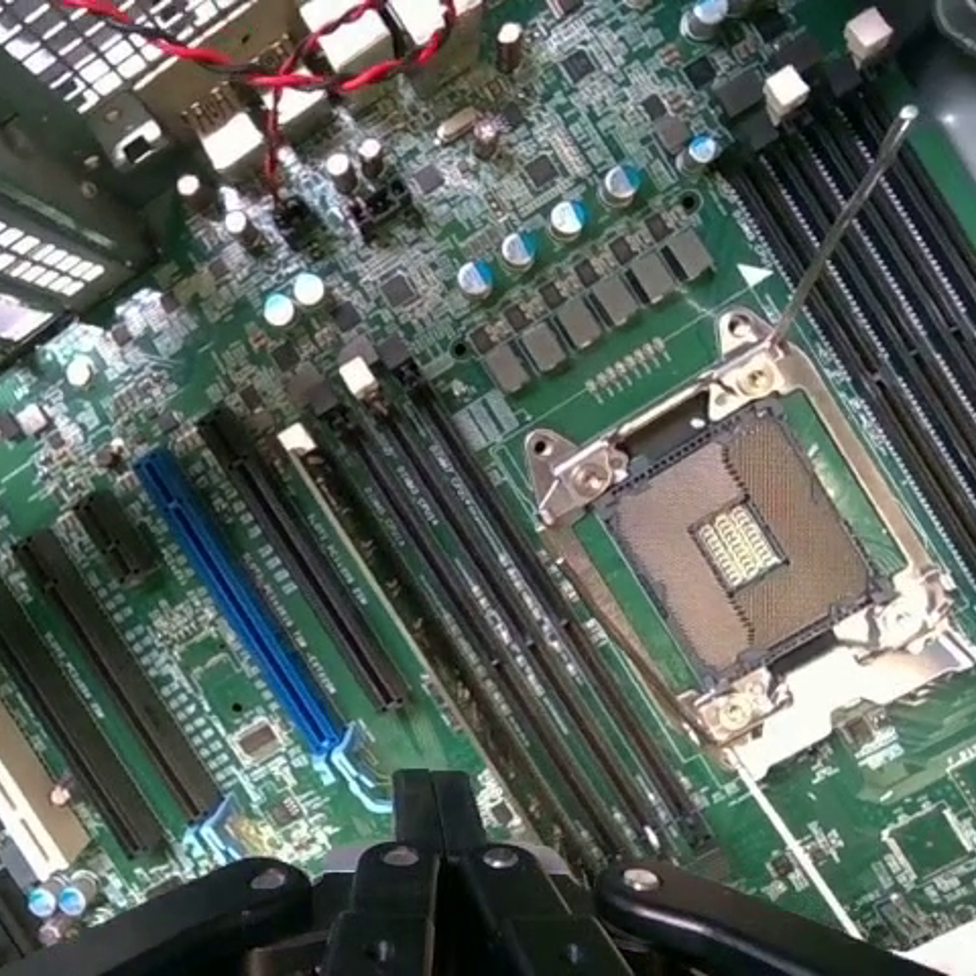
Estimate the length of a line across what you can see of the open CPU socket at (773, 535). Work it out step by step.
True size ≈ 7.8 cm
Edge pixels: (612, 636), (879, 470)
Size in pixels = √((879 - 612)² + (636 - 470)²) = 314 px
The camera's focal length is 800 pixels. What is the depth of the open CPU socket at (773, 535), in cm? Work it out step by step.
Distance from the camera = focal length · true size / size in pixels = 800 · 7.8 / 314 = 19.9 cm
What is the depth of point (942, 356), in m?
0.194
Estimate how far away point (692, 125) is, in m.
0.196
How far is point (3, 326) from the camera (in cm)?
20.1
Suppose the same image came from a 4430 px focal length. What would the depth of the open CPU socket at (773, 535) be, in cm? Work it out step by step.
Distance from the camera = focal length · true size / size in pixels = 4430 · 7.8 / 314 = 110.0 cm
